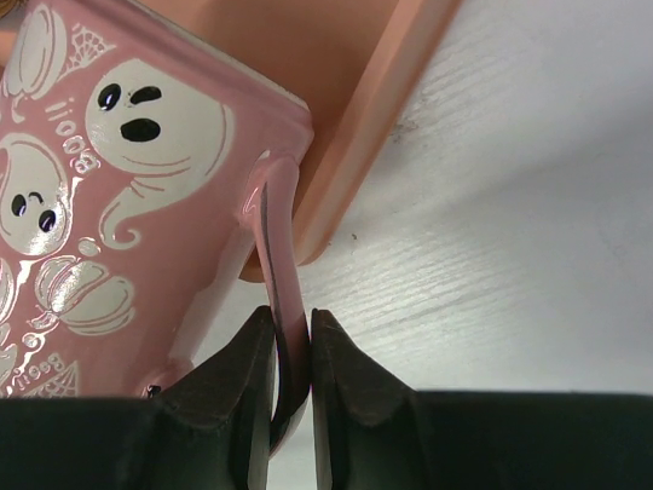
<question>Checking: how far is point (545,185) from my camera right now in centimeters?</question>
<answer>About 18.2 cm from the camera.</answer>
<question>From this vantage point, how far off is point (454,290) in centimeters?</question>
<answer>Roughly 20.7 cm from the viewpoint.</answer>
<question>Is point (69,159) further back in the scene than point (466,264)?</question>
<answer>No.</answer>
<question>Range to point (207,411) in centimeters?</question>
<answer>Estimated at 6.9 cm.</answer>
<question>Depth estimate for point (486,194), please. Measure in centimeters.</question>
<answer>I'd say 19.0 cm.</answer>
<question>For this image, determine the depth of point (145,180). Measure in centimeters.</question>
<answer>I'd estimate 11.0 cm.</answer>
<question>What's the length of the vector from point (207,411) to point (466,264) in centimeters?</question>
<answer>Best guess: 15.4 cm.</answer>
